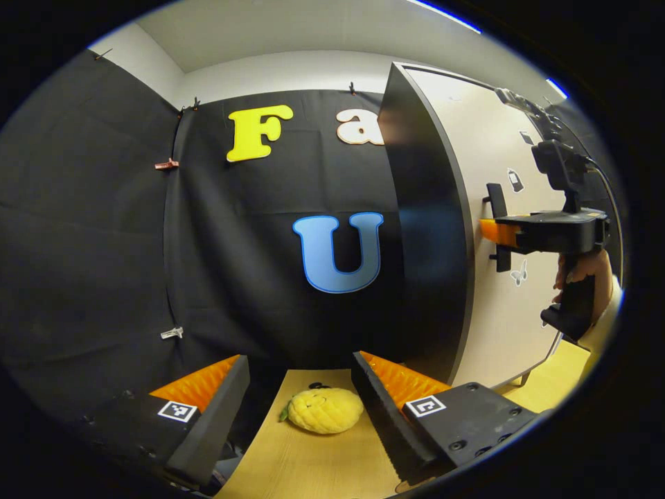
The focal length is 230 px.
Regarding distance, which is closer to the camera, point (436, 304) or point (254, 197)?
point (436, 304)

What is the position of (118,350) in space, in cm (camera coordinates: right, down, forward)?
(-57.9, 33.2, 33.5)

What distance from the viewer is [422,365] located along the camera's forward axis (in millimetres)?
471

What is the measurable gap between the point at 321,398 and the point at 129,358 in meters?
0.573

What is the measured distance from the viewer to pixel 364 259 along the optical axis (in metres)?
0.800

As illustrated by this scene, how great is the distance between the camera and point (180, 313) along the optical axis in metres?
0.663

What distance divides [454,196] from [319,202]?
0.537 metres

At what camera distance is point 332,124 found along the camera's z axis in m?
0.823

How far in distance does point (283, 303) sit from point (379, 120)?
32.12 inches

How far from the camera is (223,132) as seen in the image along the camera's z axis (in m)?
0.749

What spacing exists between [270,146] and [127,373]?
105.7cm

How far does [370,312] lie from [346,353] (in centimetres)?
20.9

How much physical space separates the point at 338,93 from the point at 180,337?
142.5 cm

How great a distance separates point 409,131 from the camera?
0.439m

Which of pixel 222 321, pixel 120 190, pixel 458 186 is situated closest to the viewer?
pixel 458 186

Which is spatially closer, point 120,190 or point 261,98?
point 120,190

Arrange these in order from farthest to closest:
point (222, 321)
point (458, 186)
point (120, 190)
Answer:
point (222, 321) > point (120, 190) > point (458, 186)

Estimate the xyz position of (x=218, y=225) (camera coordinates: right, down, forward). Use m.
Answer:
(-0.411, -0.101, 0.724)

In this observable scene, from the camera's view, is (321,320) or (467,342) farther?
(321,320)

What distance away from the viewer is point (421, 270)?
0.523m

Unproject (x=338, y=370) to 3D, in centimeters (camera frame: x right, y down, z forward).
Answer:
(4.3, 52.4, 73.7)

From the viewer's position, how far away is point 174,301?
2.151ft

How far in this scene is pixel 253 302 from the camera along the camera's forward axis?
74.6 cm
